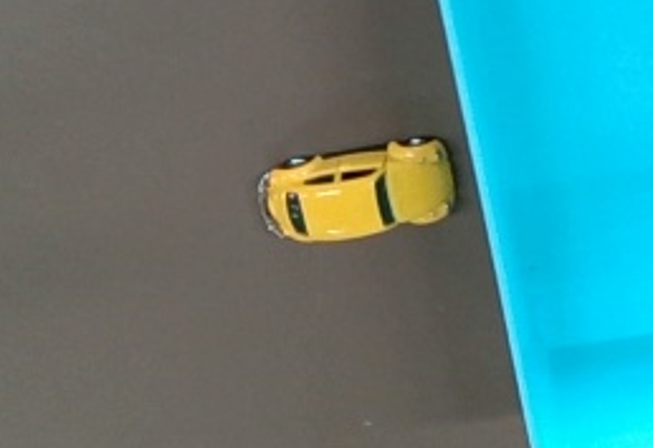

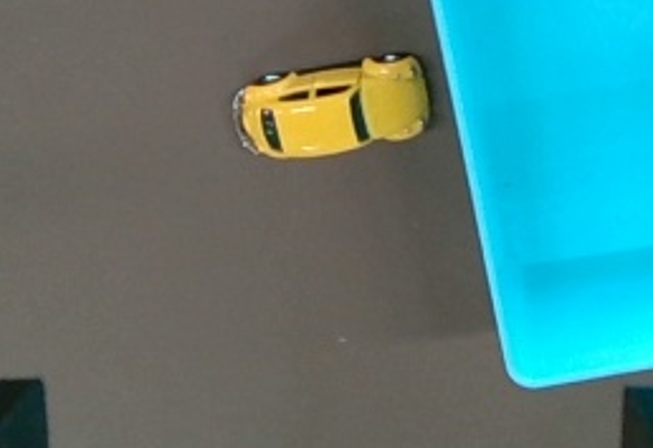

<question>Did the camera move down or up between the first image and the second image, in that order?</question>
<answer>Down</answer>
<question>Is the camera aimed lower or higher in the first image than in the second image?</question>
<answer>Higher</answer>
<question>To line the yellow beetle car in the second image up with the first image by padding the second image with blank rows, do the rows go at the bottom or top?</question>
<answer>Top</answer>
